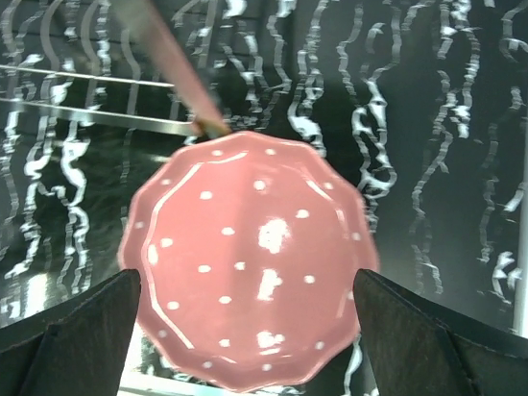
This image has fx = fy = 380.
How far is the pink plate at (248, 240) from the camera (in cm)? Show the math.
True size ≈ 19.3 cm
Opposite edges: (214, 140), (285, 384)
Apparent size = √((285 − 214)² + (384 − 140)²) = 254 px
Depth = focal length × true size ÷ apparent size = 380 × 19.3 ÷ 254 = 28.9 cm
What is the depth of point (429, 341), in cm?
8.7
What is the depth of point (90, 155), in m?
0.36
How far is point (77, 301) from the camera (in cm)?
10.8
